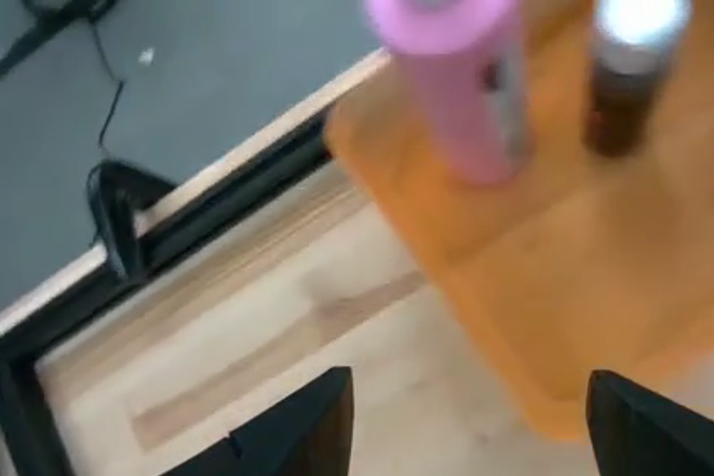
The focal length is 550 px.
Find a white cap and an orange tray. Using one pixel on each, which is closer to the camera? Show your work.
White cap: pixel (628, 43), depth ≈ 19.2 cm
Orange tray: pixel (606, 262), depth ≈ 28.1 cm
Compare the depths: 19.2 < 28.1
Closer: white cap
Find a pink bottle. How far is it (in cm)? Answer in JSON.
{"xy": [453, 39], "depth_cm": 16.9}
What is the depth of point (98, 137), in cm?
142.1
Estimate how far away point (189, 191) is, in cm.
34.3
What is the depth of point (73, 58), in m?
1.47
